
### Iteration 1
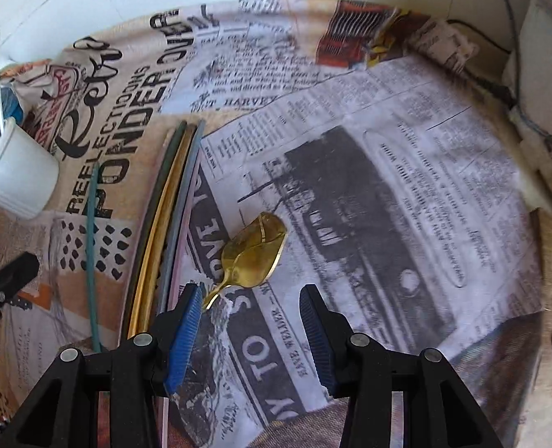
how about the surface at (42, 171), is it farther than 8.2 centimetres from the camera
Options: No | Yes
Yes

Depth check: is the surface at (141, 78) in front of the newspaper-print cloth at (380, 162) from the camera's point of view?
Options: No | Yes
No

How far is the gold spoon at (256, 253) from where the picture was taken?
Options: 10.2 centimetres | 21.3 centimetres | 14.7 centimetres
14.7 centimetres


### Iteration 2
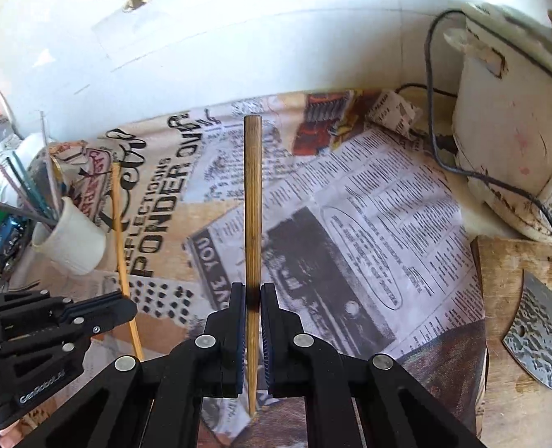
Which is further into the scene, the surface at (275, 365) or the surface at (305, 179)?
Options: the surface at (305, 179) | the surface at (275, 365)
the surface at (305, 179)

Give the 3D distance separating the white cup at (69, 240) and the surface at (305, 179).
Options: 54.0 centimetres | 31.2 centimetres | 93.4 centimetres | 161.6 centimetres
31.2 centimetres

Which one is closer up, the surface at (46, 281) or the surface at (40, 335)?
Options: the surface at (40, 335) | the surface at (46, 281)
the surface at (40, 335)

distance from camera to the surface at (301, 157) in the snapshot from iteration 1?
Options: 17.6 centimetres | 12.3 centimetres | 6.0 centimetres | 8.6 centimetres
17.6 centimetres


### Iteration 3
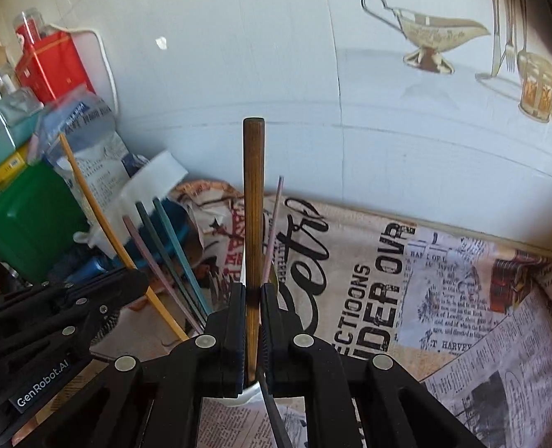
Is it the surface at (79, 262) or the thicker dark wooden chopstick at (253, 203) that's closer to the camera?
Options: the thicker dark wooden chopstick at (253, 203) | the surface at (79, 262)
the thicker dark wooden chopstick at (253, 203)

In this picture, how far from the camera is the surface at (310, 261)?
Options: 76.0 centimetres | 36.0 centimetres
36.0 centimetres

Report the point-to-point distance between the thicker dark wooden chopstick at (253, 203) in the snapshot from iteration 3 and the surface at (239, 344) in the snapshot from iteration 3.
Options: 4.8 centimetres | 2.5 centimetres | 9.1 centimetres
4.8 centimetres

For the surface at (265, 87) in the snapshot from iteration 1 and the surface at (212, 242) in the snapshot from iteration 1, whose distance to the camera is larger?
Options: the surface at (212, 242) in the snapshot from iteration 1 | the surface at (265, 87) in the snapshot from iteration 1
the surface at (265, 87) in the snapshot from iteration 1

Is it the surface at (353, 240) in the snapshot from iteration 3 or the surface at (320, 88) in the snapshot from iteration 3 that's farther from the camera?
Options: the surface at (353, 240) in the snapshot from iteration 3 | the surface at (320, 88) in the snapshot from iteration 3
the surface at (353, 240) in the snapshot from iteration 3

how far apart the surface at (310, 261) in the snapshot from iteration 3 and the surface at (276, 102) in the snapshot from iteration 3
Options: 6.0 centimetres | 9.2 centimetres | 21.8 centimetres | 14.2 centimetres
21.8 centimetres

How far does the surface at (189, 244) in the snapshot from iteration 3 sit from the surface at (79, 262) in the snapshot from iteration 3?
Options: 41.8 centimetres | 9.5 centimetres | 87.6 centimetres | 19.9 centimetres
19.9 centimetres

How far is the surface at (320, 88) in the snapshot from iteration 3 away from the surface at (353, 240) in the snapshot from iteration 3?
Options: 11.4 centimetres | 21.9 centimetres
21.9 centimetres

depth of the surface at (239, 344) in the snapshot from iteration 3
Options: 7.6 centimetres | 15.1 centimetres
7.6 centimetres

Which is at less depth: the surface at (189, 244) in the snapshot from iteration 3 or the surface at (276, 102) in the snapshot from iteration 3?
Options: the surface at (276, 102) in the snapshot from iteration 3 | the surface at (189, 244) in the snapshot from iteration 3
the surface at (276, 102) in the snapshot from iteration 3

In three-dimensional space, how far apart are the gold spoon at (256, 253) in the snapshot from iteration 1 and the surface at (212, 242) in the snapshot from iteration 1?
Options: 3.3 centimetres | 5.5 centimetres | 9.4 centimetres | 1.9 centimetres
3.3 centimetres

